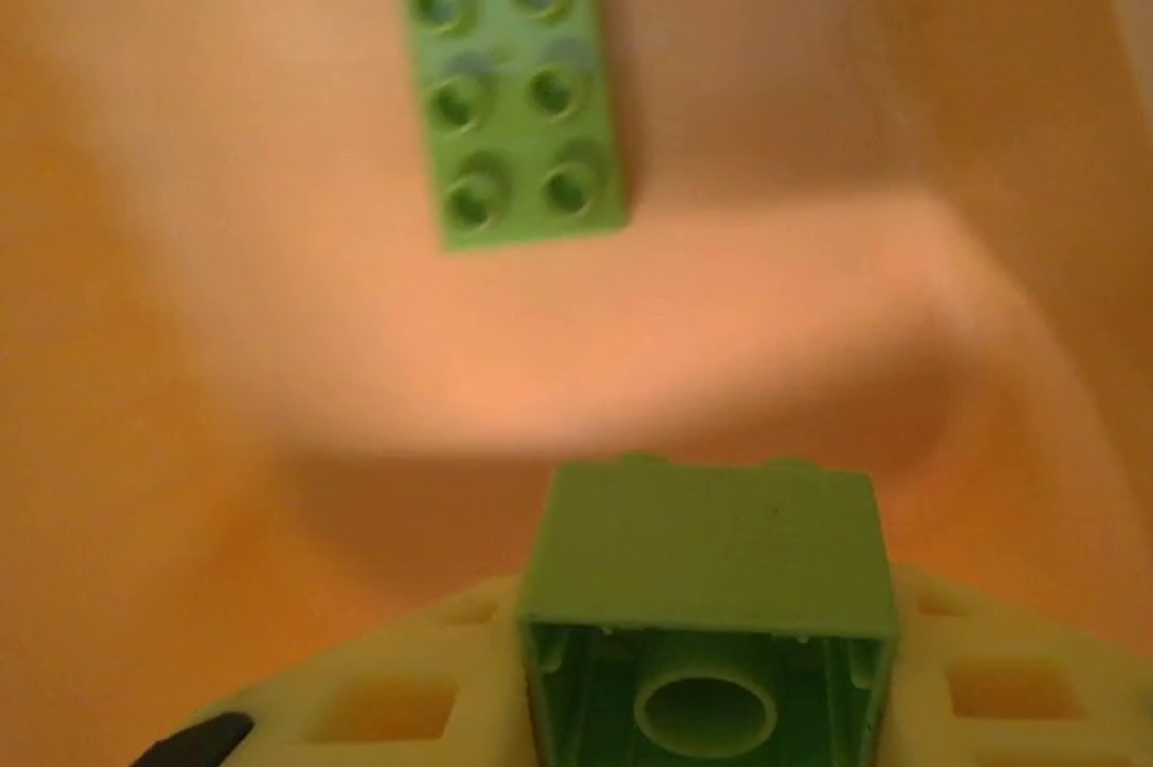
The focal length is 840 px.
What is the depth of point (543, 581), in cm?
7.3
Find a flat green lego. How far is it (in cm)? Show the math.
Position in the image: (506, 43)
Edge pixels: (411, 55), (598, 29)
Apparent span = sqrt((598 - 411)^2 + (55 - 29)^2) = 189 px
Real span: about 3.1 cm
Distance from the camera = focal length * real span / apparent span = 840 * 3.1 / 189 = 13.8 cm
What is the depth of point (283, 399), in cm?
15.7
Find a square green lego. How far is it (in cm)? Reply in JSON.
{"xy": [706, 585], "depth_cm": 7.3}
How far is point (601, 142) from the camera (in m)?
0.138
